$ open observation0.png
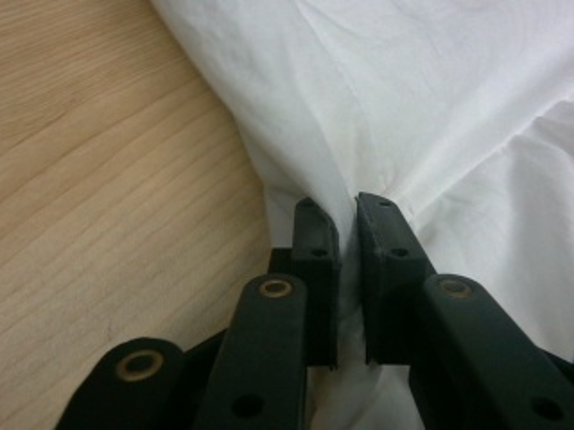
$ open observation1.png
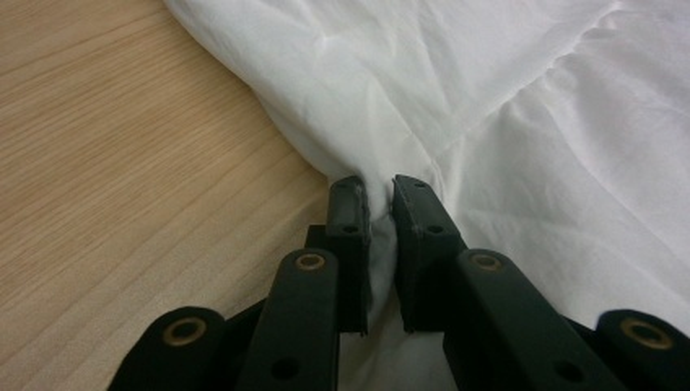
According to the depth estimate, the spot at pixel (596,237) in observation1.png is 10.6cm from the camera.
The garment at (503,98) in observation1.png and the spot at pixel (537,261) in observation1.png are 6.8cm apart.
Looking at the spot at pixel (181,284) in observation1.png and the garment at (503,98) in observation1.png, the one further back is the garment at (503,98) in observation1.png.
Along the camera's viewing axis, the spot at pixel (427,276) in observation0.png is 7.5cm out.
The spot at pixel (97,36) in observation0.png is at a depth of 14.8cm.
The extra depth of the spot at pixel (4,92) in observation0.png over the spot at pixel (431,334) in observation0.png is 6.8cm.
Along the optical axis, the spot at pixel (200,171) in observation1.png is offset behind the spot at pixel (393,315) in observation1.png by 3.6cm.
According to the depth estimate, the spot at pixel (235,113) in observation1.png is 13.2cm from the camera.
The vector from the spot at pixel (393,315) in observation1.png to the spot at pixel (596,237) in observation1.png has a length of 6.9cm.
